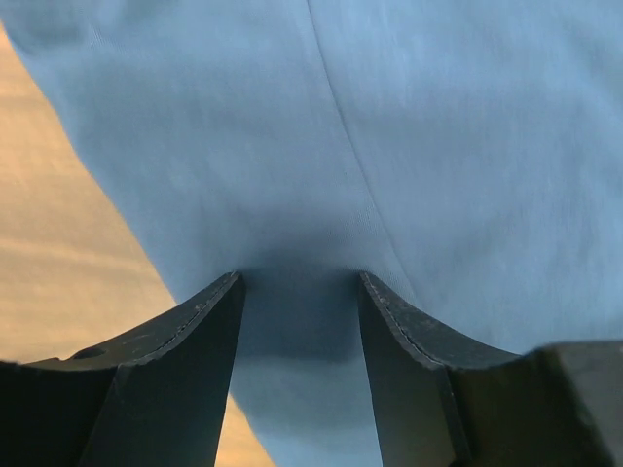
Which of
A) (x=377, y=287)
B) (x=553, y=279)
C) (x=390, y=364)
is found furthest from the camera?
(x=553, y=279)

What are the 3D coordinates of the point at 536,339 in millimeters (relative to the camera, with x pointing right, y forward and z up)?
(89, 151, -40)

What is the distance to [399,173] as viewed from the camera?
145mm

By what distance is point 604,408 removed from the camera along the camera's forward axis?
0.103 ft

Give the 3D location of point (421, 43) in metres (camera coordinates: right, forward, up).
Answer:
(0.038, 0.133, 0.069)

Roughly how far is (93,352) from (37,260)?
121mm

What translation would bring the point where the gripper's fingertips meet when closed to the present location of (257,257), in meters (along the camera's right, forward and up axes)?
(-0.017, 0.007, 0.009)

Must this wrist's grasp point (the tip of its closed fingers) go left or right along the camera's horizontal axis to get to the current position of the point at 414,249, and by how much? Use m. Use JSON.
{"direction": "right", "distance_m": 0.046}

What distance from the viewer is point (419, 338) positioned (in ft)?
0.274

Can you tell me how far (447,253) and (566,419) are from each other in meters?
0.121

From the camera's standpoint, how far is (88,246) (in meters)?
0.164

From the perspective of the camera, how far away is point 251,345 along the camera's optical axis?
165mm

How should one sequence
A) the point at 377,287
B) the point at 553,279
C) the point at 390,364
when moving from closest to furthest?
1. the point at 390,364
2. the point at 377,287
3. the point at 553,279

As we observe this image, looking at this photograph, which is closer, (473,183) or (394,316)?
(394,316)

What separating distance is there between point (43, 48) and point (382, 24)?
11.9cm

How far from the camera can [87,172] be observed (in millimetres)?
158

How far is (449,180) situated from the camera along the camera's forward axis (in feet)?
0.472

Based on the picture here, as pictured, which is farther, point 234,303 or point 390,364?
point 234,303

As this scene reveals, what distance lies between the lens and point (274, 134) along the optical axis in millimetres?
142

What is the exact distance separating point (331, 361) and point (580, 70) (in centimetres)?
14.7

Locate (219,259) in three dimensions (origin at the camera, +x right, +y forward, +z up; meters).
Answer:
(-0.039, 0.157, -0.008)

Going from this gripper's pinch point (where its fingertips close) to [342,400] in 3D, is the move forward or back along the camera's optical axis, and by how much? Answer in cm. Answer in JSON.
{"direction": "forward", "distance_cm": 2.1}

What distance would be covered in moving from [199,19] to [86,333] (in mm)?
140

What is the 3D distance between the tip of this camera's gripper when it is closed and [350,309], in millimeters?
28

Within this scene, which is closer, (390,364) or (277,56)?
(390,364)

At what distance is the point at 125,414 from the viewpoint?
6.1cm

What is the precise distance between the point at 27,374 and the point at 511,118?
0.156 metres
